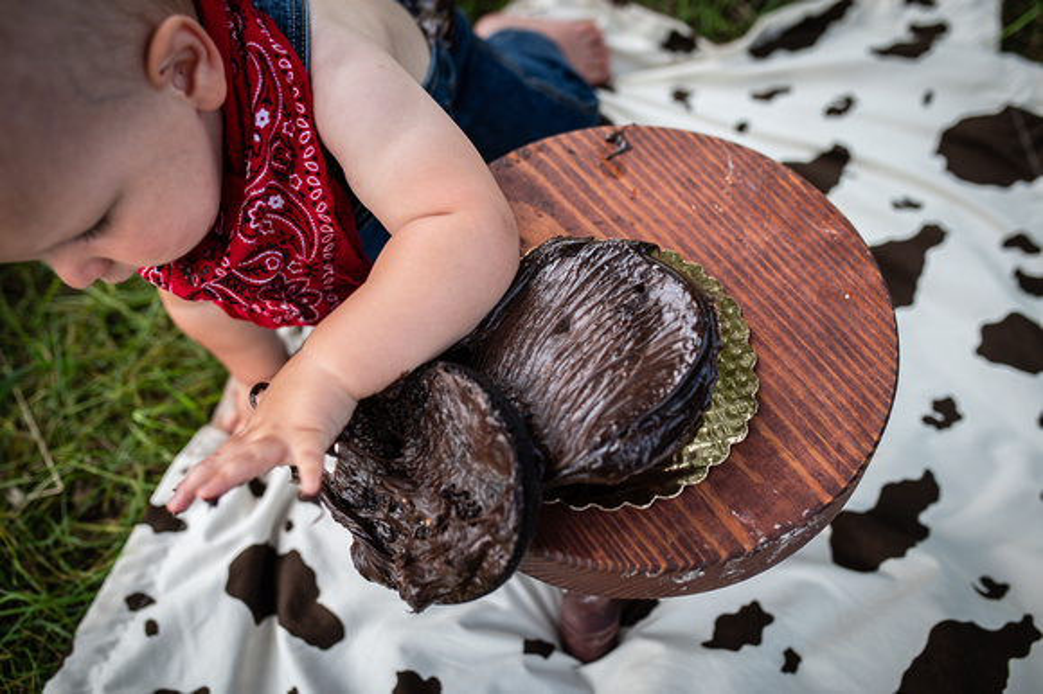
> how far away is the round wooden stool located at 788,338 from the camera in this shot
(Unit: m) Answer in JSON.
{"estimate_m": 0.606}
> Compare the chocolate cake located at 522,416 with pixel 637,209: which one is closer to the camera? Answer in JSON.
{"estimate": "chocolate cake located at 522,416"}
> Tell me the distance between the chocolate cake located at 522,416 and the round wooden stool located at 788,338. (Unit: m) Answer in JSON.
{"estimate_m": 0.185}
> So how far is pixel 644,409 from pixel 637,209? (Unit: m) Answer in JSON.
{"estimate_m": 0.186}
